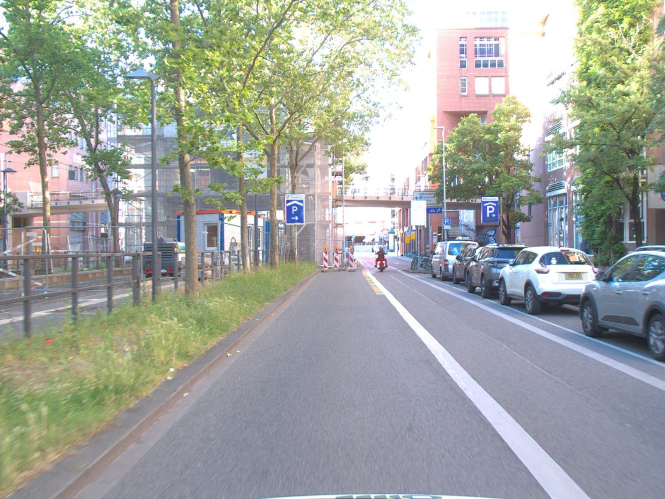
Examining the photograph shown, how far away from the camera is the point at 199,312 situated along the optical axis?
11.2m

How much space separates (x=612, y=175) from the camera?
24759 mm

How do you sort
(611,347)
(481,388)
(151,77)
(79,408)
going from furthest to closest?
(151,77) → (611,347) → (481,388) → (79,408)

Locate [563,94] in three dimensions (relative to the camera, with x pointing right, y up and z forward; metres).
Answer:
(8.99, 5.73, 25.77)

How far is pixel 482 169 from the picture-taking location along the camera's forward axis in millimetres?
41312

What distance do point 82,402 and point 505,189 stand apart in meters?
37.3

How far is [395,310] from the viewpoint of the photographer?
653 inches

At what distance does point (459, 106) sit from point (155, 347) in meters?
61.8

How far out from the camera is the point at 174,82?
15528mm

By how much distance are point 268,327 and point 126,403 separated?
7054mm

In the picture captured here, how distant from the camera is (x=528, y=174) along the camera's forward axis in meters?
43.5

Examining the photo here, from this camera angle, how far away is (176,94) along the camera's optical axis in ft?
44.9

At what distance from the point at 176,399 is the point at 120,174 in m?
39.1

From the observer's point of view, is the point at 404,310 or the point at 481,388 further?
the point at 404,310

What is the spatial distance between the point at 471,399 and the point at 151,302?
7.50 m

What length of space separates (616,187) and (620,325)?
606 inches

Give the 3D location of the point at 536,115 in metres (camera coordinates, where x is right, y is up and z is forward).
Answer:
(14.38, 9.00, 46.88)

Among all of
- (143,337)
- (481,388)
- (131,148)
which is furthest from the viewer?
(131,148)

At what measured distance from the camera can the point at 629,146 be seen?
73.4 ft

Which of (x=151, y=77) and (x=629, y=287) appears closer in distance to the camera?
(x=629, y=287)

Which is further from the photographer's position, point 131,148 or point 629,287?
point 131,148

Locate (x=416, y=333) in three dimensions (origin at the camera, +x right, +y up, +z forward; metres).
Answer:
(1.54, -1.47, 12.24)

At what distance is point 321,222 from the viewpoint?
49154mm
